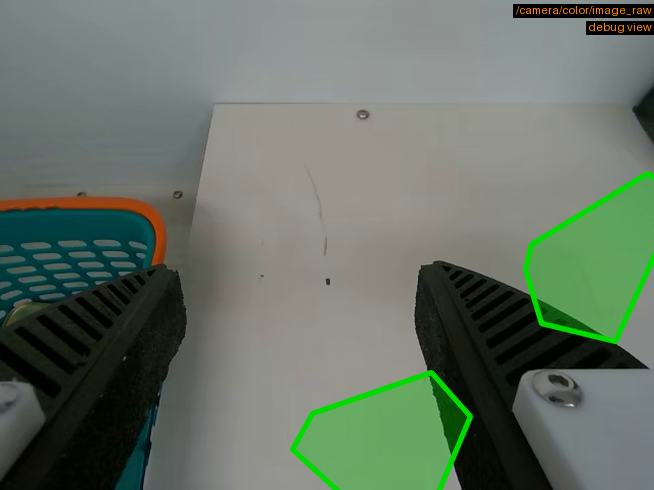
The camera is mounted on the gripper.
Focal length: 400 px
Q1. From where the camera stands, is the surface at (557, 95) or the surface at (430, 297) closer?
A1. The surface at (430, 297)

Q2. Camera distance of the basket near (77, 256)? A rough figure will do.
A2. 15 inches

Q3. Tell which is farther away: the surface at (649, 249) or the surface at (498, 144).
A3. The surface at (498, 144)

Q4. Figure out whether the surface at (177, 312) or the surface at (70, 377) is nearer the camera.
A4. The surface at (70, 377)

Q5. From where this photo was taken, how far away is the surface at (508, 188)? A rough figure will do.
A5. 16 inches

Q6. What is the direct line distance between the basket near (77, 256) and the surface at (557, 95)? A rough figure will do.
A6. 21 inches

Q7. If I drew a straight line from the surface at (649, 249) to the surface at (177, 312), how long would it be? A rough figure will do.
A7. 17 inches

